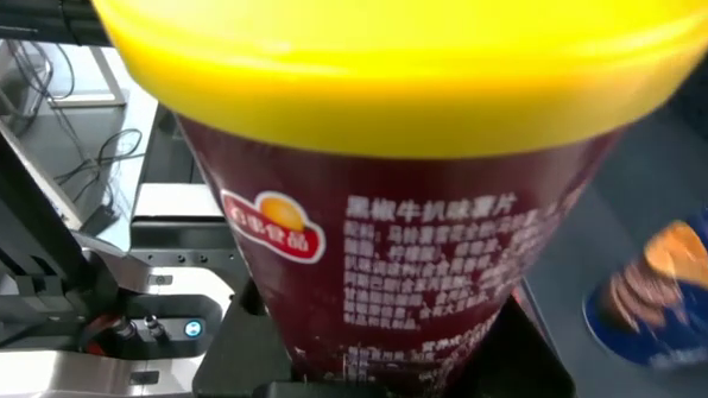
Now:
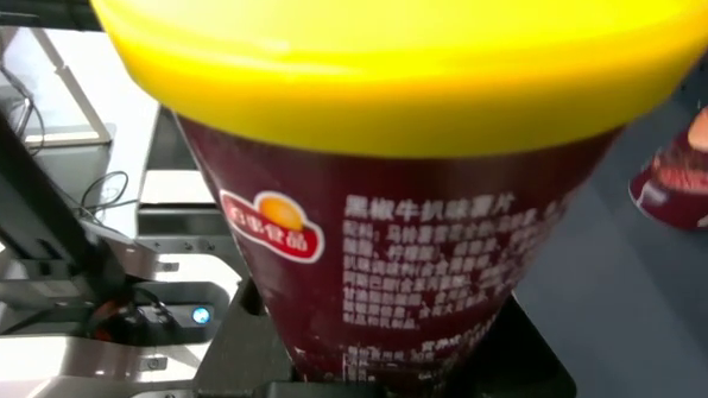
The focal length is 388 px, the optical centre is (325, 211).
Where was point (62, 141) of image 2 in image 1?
[82, 102]
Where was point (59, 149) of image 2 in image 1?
[80, 109]
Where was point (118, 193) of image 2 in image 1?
[132, 147]
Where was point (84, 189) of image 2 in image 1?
[102, 143]
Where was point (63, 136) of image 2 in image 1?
[83, 97]
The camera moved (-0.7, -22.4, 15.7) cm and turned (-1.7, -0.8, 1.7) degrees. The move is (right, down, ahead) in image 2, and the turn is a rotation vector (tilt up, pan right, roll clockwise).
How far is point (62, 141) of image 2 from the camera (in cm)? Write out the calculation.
In image 1: (82, 102)
Lens distortion: small
Without the rotation = (82, 102) rotated by (1.7, 0.8, -1.7) degrees = (84, 98)
Shift in y = 98 − 141 = -43 px
Pixels from centre = 98 − 211 = -113 px
Depth = (focal length × move down − pixels from centre × move ahead) ÷ shift = (388 × (-22.4) − (-113) × 15.7) ÷ (-43) = (-8691.2 − (-1774.1)) ÷ (-43) = -6917.1 ÷ (-43) = 160.9 cm
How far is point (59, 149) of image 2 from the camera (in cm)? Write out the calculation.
In image 1: (80, 109)
Lens distortion: small
Without the rotation = (80, 109) rotated by (1.7, 0.8, -1.7) degrees = (83, 105)
Shift in y = 105 − 149 = -44 px
Pixels from centre = 105 − 211 = -106 px
Depth = (focal length × move down − pixels from centre × move ahead) ÷ shift = (388 × (-22.4) − (-106) × 15.7) ÷ (-44) = (-8691.2 − (-1664.2)) ÷ (-44) = -7027 ÷ (-44) = 159.7 cm
